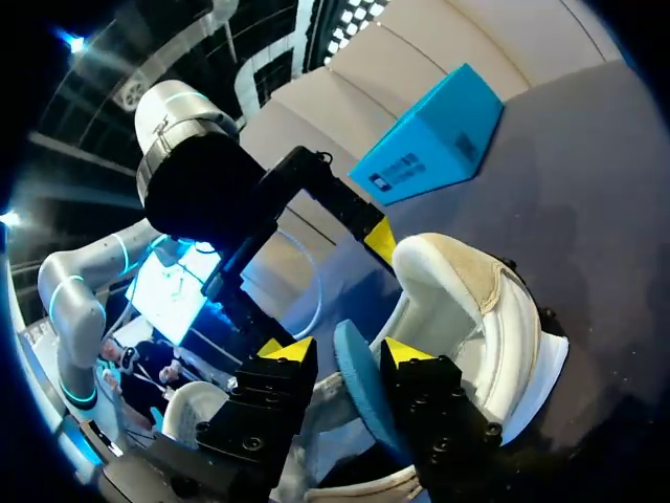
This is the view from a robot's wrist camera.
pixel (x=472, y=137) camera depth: 302 mm
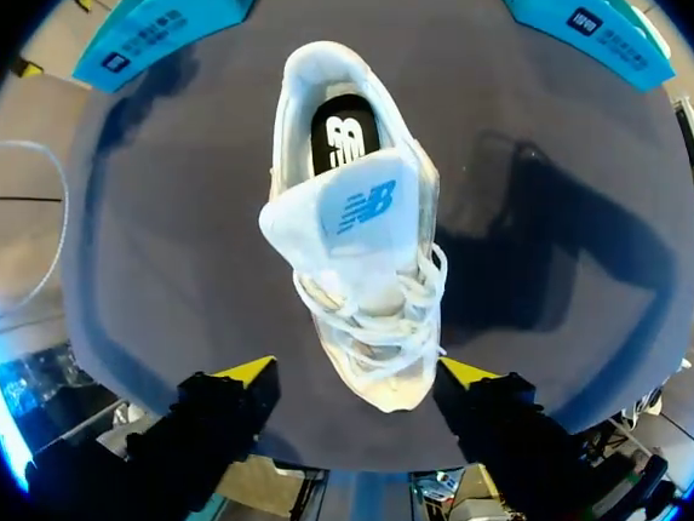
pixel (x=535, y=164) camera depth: 205 mm
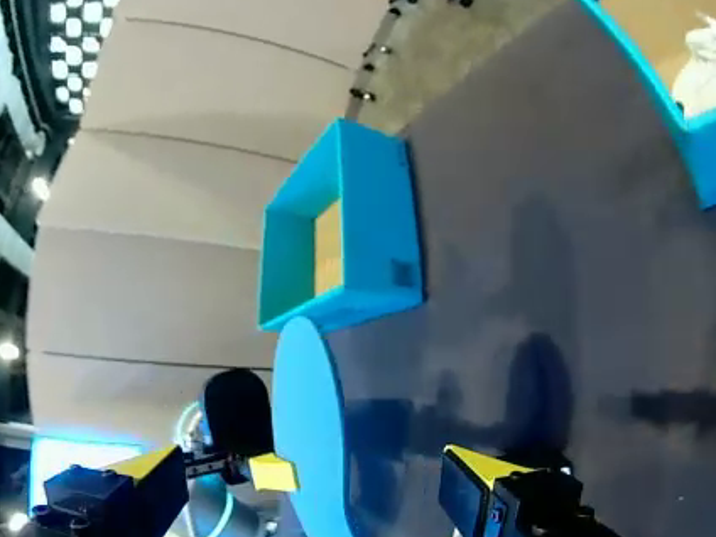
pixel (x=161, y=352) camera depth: 1629 mm
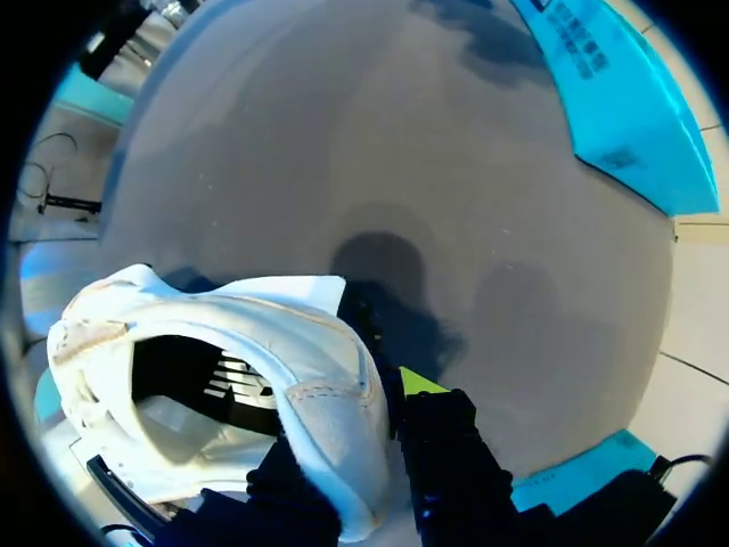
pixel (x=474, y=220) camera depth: 168 mm
